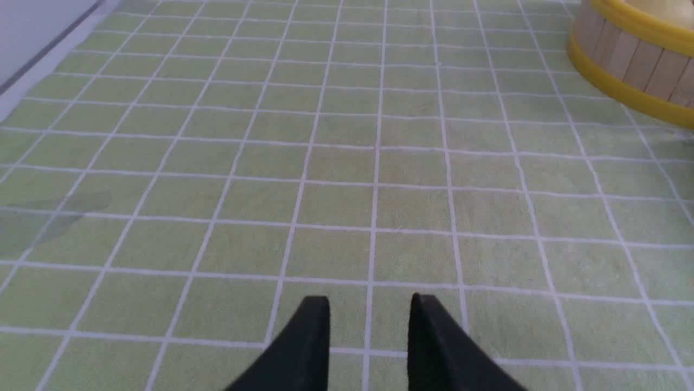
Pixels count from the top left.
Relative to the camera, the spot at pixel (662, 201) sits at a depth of 12.6 in.
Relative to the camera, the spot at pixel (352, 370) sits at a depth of 9.3 in.
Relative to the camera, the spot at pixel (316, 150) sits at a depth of 14.3 in.
